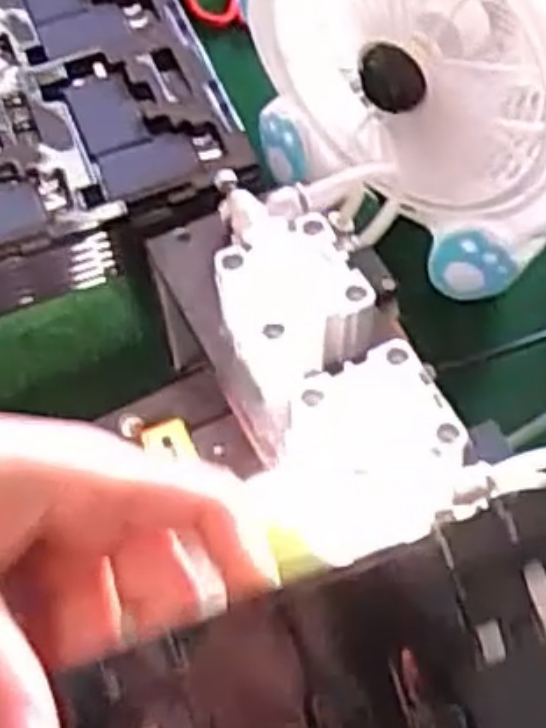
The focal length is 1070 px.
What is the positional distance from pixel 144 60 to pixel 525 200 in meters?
0.27

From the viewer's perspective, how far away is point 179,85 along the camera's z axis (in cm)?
69.7

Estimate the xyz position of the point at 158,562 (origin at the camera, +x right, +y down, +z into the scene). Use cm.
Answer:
(-3.0, 5.2, 29.2)

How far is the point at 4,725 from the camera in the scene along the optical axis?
0.27 m

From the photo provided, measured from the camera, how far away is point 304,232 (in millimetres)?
407

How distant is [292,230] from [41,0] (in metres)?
0.41

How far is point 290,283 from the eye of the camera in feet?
1.31

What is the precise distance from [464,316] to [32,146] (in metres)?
0.31

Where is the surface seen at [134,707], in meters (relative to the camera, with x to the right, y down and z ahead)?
(-0.034, 0.085, 0.278)

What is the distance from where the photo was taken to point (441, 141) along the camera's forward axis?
578 millimetres

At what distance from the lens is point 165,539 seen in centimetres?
29.0

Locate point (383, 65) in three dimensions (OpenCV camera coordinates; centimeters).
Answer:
(5.7, -15.6, 54.4)

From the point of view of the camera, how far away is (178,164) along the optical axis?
0.65 meters

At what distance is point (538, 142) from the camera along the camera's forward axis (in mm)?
554

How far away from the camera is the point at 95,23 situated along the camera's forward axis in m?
0.71

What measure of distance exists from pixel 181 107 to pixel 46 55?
0.360 ft

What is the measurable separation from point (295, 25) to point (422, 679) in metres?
0.45

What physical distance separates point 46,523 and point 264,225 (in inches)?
6.45
